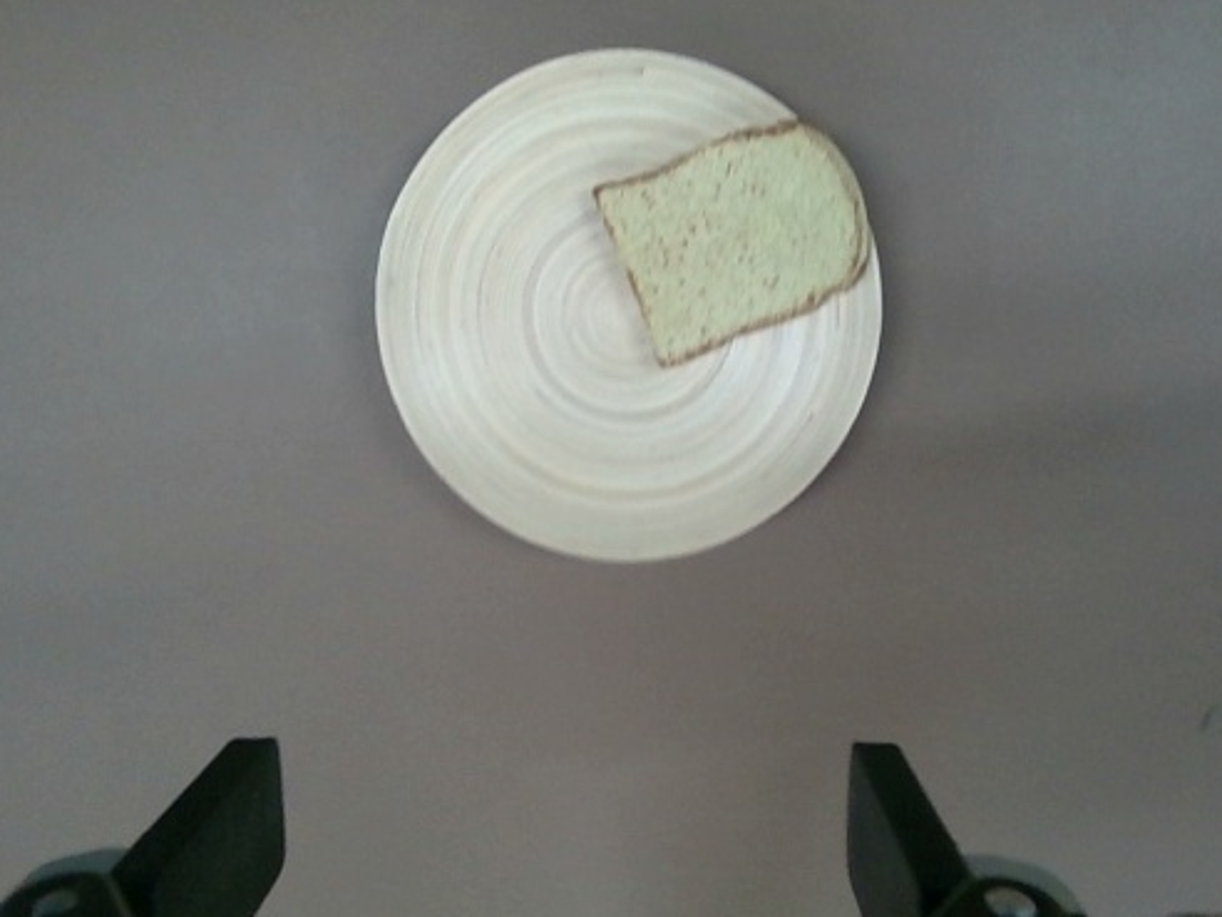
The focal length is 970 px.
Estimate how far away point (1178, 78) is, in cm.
57.0
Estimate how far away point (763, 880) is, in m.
0.670
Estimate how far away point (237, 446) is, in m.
0.639
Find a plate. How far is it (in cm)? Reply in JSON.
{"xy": [609, 456], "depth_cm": 61.1}
